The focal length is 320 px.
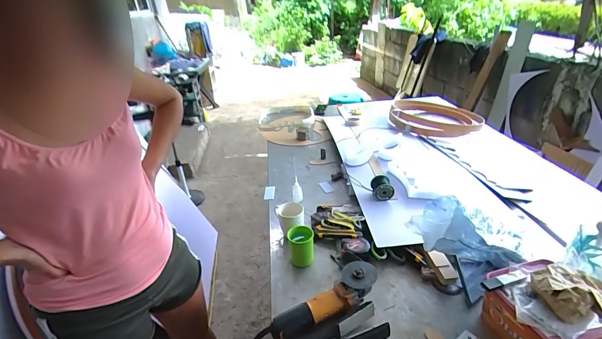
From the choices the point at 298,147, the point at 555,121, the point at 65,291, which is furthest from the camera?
the point at 555,121

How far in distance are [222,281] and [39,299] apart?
1.216 metres

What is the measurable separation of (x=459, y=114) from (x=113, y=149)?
5.858ft

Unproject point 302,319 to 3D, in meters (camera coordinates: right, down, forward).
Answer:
(0.004, 0.349, 0.744)

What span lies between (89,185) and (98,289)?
8.84 inches

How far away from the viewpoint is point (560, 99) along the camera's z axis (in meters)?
2.100

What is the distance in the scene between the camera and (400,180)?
4.041ft

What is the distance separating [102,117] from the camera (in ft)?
1.961

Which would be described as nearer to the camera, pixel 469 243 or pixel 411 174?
pixel 469 243

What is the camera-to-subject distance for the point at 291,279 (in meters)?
0.907

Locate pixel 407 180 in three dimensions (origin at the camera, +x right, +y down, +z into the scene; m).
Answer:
(0.411, 0.042, 1.231)

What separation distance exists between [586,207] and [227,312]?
1593 millimetres

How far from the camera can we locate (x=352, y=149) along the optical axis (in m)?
1.451

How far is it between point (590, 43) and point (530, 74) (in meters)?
0.419

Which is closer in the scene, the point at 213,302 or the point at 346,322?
the point at 346,322

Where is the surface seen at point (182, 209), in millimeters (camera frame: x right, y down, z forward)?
(-723, 246, 1957)

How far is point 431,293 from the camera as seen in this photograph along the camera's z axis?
33.17 inches

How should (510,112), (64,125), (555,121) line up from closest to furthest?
(64,125), (555,121), (510,112)

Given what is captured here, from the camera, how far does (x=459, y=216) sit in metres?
0.762

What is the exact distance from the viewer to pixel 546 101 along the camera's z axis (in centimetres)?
220.2

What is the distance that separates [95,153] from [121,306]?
1.156 ft

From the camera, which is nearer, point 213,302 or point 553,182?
point 553,182

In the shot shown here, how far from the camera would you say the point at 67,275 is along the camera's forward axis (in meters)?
0.638
